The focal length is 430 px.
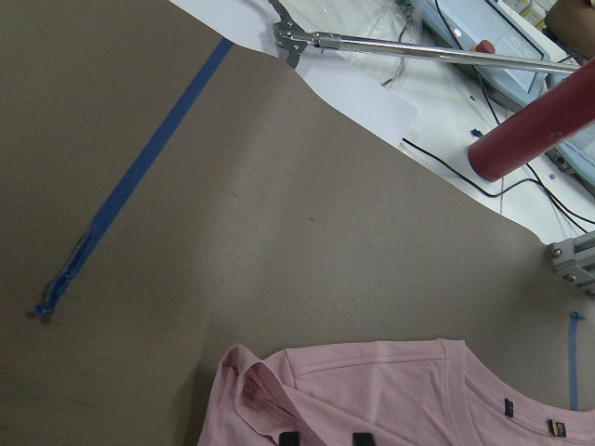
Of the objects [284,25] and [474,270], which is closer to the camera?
[474,270]

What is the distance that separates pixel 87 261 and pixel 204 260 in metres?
0.066

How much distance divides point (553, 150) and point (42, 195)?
744 mm

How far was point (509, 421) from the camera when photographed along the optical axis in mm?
329

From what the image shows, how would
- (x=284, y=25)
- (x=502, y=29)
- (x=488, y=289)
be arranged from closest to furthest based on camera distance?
(x=488, y=289) < (x=284, y=25) < (x=502, y=29)

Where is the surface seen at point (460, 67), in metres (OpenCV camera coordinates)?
(0.267, -0.260, 0.708)

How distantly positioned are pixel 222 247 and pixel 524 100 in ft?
2.031

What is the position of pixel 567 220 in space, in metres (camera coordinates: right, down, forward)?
(0.421, -0.008, 0.674)

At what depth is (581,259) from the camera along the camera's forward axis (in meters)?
0.400

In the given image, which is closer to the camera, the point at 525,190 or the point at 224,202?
the point at 224,202

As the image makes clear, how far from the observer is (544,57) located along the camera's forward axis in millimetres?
815

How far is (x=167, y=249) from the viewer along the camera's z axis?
26.5 centimetres

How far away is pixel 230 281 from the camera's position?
27.5 centimetres

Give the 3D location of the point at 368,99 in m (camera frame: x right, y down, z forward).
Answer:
(0.092, -0.163, 0.561)

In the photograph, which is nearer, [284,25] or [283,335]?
[283,335]

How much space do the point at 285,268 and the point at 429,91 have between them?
46.4cm

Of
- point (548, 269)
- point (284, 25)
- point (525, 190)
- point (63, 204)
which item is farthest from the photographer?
point (525, 190)

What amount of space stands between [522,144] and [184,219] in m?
0.469

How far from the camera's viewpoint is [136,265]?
253 mm

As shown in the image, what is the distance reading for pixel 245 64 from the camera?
1.174 feet

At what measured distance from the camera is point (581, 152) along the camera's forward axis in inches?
28.80

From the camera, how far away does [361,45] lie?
0.557m

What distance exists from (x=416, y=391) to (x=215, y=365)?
0.479 ft
